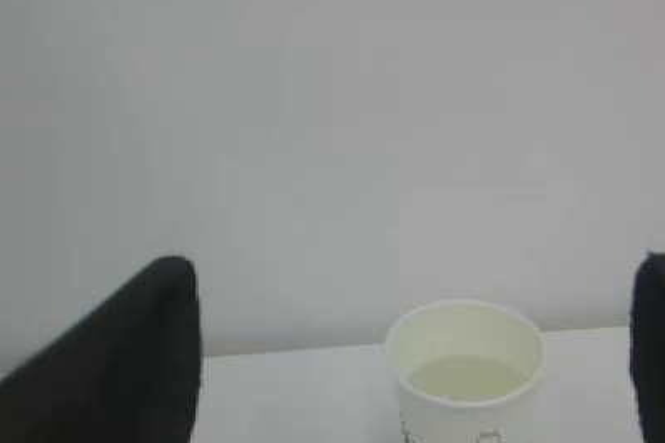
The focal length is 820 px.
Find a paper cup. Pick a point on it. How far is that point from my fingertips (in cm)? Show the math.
Where the fingertips would meet: pixel (414, 316), depth ≈ 12.0 cm
Paper cup: pixel (467, 413), depth ≈ 38.4 cm
Forward = object depth − fingertip depth = 38.4 − 12.0 = 26.4 cm
Right of the fingertips ≈ 2.9 cm
Down from the fingertips ≈ 11.4 cm
Straight-line distance = √(forward² + right² + down²) = √(26.4² + 2.9² + 11.4²) = 28.9 cm
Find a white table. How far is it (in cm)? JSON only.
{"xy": [301, 428], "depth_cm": 54.5}
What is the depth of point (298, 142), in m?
0.587
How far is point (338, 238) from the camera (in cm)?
62.1
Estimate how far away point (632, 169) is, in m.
0.607
